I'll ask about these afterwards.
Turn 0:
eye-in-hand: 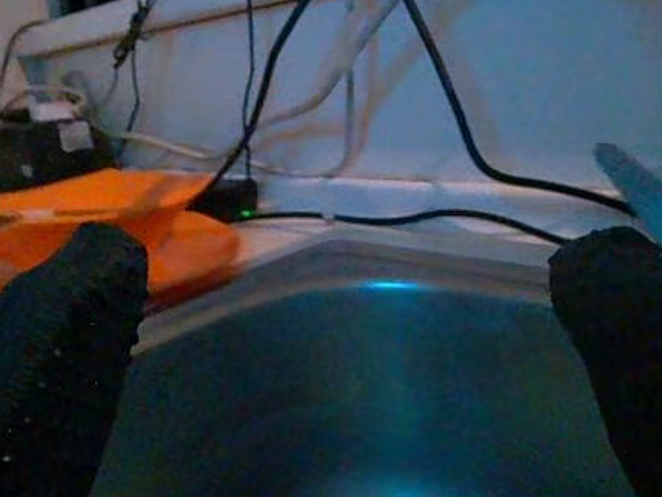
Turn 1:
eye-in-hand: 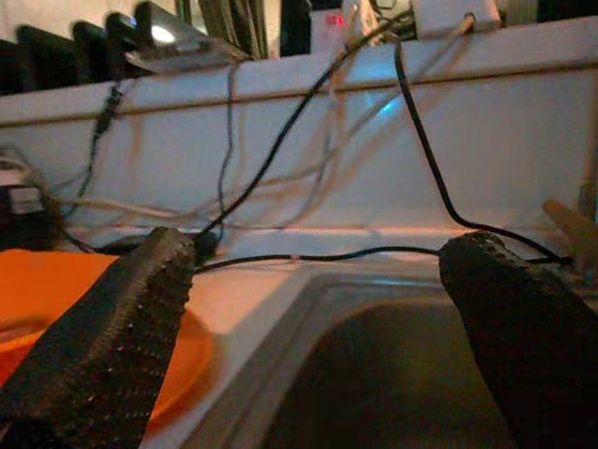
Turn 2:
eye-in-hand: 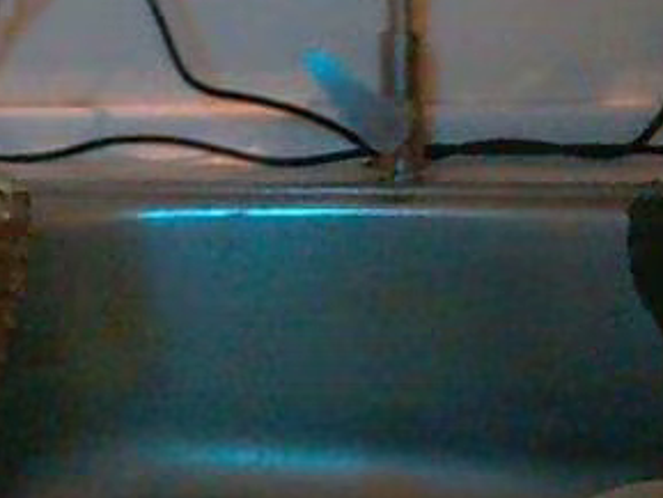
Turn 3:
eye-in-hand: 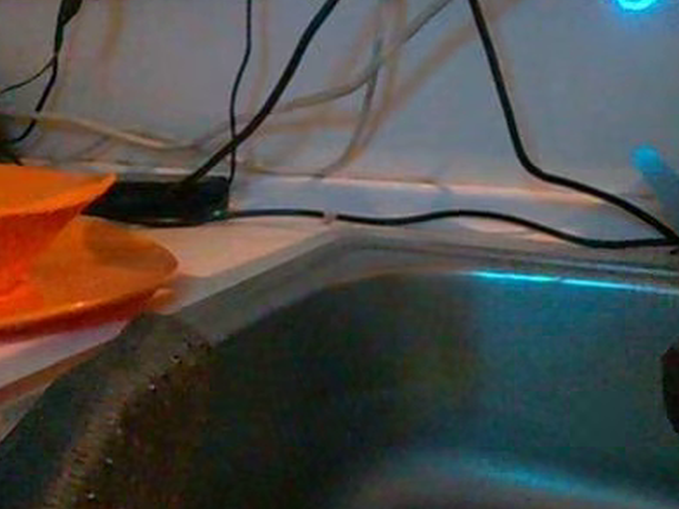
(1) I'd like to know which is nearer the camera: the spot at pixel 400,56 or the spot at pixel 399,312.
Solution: Comparing the spot at pixel 400,56 with the spot at pixel 399,312, the nearer to the camera is the spot at pixel 399,312.
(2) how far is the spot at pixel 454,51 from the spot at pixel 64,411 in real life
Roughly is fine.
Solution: The straight-line distance between the spot at pixel 64,411 and the spot at pixel 454,51 is 502 mm.
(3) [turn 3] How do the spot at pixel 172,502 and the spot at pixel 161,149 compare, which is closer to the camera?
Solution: Looking at the spot at pixel 172,502 and the spot at pixel 161,149, what sits nearer the lens is the spot at pixel 172,502.
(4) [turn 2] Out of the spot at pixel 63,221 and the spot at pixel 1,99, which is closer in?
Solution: Looking at the spot at pixel 63,221 and the spot at pixel 1,99, what sits nearer the lens is the spot at pixel 63,221.
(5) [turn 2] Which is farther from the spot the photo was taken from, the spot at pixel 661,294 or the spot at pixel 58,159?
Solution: Ranking the spot at pixel 661,294 and the spot at pixel 58,159 by depth, the farther comes out as the spot at pixel 58,159.
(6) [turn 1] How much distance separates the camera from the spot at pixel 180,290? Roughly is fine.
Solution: The range from the camera to the spot at pixel 180,290 is 86 mm.
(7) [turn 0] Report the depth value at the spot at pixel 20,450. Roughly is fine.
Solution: The spot at pixel 20,450 is at a depth of 62 mm.
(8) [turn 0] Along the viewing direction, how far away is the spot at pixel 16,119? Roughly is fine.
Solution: The range from the camera to the spot at pixel 16,119 is 749 mm.
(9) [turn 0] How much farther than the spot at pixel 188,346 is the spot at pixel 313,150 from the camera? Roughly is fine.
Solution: Depth-wise, the spot at pixel 313,150 exceeds the spot at pixel 188,346 by 194 mm.
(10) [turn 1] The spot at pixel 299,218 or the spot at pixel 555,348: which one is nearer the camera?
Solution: Between the spot at pixel 299,218 and the spot at pixel 555,348, the one that comes first in depth is the spot at pixel 555,348.
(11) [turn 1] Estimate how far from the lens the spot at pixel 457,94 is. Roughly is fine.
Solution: In camera coordinates, the spot at pixel 457,94 has a depth of 372 mm.
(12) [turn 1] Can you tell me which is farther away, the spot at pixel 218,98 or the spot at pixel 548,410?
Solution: Between the spot at pixel 218,98 and the spot at pixel 548,410, the more distant from the lens is the spot at pixel 218,98.
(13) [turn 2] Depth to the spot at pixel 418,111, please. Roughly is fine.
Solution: The range from the camera to the spot at pixel 418,111 is 528 mm.
